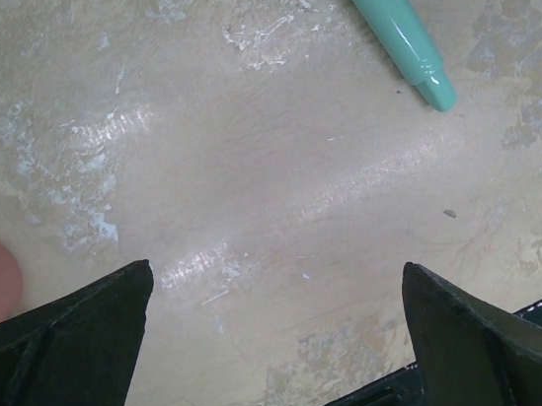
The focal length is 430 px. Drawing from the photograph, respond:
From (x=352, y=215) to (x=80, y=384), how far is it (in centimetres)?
29.8

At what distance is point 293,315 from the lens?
392 mm

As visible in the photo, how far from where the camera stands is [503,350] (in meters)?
0.074

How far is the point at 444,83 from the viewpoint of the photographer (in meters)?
0.327

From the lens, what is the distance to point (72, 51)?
0.306 m

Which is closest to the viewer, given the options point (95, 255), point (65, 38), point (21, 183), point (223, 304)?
point (65, 38)

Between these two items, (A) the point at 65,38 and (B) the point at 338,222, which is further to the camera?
(B) the point at 338,222

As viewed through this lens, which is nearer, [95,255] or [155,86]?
[155,86]

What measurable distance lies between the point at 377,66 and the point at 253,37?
0.103m

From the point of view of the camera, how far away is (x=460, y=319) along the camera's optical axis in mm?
93

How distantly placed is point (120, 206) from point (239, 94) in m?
0.128

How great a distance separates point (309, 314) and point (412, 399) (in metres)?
0.157

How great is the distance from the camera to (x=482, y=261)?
1.339ft

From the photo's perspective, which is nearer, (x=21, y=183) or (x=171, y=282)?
(x=21, y=183)

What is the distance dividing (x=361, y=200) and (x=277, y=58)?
0.458ft

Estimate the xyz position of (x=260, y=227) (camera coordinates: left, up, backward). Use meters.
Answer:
(0.008, -0.021, -0.363)

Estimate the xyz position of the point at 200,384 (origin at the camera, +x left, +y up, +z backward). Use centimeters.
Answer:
(6.4, -16.8, -39.6)

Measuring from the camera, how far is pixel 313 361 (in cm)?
40.8

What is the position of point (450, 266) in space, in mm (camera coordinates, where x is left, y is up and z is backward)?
(-176, -62, -404)

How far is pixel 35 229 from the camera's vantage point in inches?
13.22

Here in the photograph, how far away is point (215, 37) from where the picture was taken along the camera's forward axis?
31.7 centimetres

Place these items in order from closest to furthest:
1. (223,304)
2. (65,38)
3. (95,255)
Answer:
(65,38), (95,255), (223,304)

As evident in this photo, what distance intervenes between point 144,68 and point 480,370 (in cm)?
30.0
